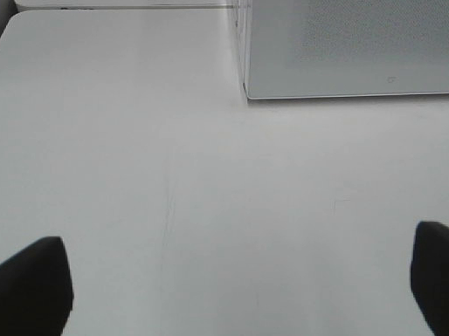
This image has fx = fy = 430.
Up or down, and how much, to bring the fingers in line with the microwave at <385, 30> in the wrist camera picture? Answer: 0.031 meters up
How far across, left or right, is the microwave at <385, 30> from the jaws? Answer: 0.162 meters right
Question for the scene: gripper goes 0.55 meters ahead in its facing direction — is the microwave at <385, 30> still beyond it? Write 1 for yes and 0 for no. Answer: 0
